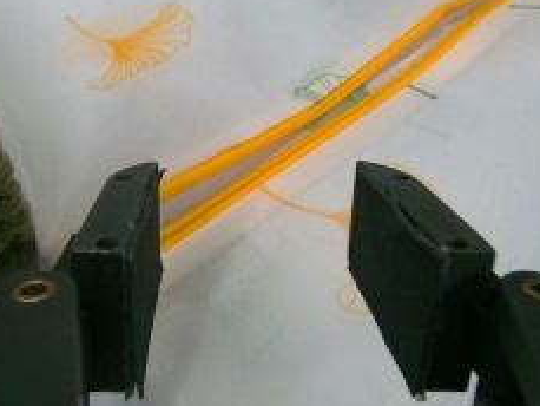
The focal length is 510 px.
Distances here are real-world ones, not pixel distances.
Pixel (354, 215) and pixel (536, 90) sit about 15.4 centimeters from each other.
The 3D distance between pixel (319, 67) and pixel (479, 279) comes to 15.6 centimeters.
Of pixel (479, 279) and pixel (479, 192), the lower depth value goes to pixel (479, 279).
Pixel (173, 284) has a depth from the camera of 15.1 centimeters.
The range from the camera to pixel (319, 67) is 21.7 centimeters.
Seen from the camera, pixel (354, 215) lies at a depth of 11.1 centimeters.
